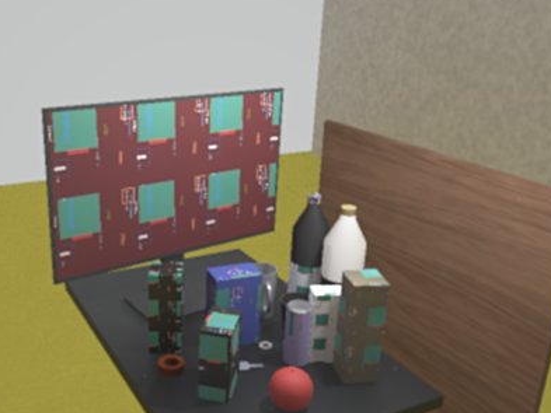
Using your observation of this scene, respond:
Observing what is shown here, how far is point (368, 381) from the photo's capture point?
4.214 ft

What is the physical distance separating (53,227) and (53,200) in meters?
0.06

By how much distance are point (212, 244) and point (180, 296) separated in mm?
309

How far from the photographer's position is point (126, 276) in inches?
65.50

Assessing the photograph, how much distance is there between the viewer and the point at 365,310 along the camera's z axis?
1.23 metres

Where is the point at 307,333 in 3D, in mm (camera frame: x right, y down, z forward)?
(65, 261, 1294)

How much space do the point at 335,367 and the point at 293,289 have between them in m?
0.21

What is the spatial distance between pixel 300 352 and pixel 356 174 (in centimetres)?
69.8

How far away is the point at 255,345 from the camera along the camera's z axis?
54.57 inches

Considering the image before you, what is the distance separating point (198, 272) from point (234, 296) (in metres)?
0.41

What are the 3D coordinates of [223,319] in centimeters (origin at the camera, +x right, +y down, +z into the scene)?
(-9.8, 21.5, 118.4)

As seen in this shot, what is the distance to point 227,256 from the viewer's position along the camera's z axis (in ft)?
6.01

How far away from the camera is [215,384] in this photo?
3.850 feet

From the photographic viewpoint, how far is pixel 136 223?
1.41 metres

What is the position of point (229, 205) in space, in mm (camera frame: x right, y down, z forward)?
(-116, -3, 1573)

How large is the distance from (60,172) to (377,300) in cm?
68.0

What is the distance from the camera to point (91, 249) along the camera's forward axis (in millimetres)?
1352

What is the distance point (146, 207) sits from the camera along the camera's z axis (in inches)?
55.70
